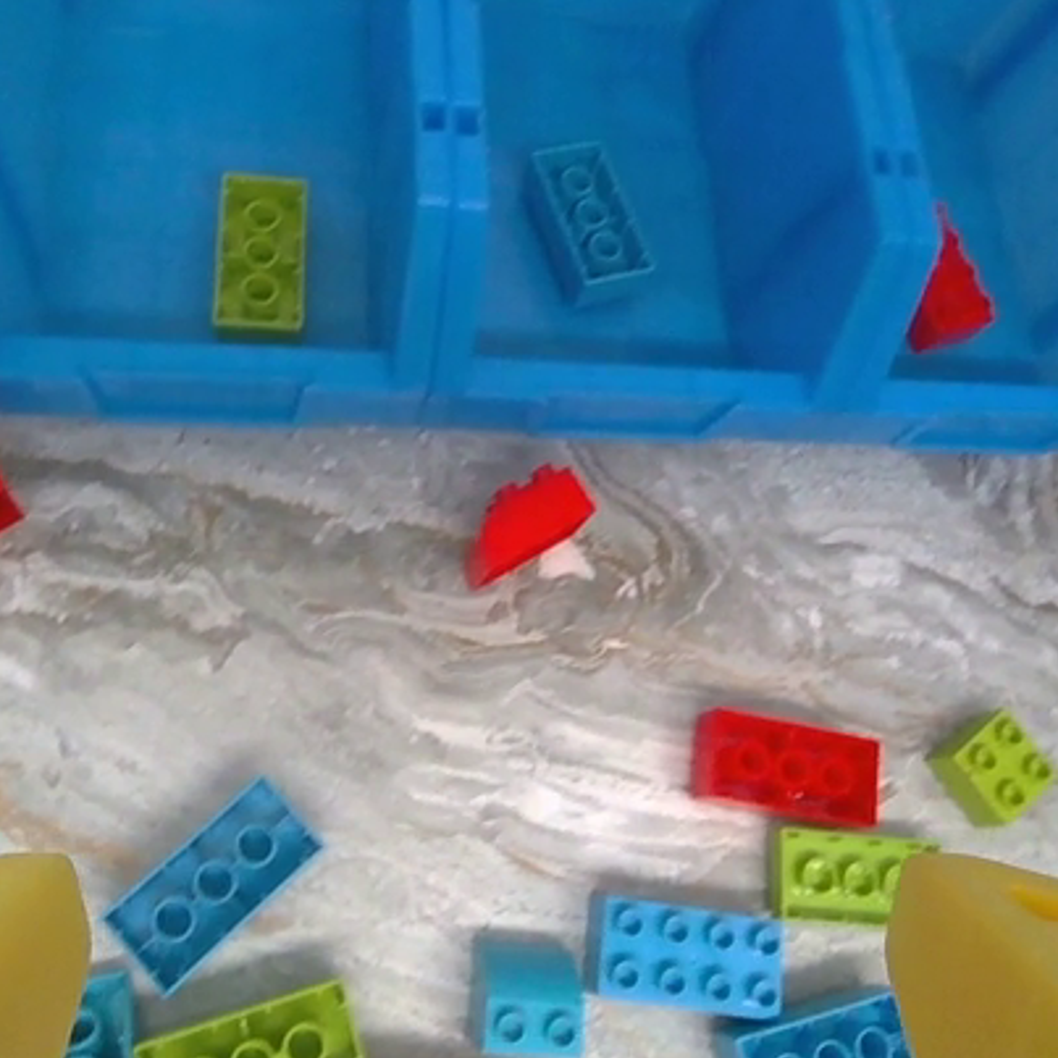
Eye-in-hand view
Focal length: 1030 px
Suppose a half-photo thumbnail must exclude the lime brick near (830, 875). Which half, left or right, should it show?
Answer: Left
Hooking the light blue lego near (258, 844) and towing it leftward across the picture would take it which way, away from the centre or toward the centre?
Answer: Away from the centre
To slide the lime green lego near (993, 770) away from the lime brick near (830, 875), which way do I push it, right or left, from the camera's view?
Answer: Right
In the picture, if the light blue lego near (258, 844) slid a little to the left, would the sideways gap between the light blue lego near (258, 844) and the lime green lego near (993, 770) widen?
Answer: Yes
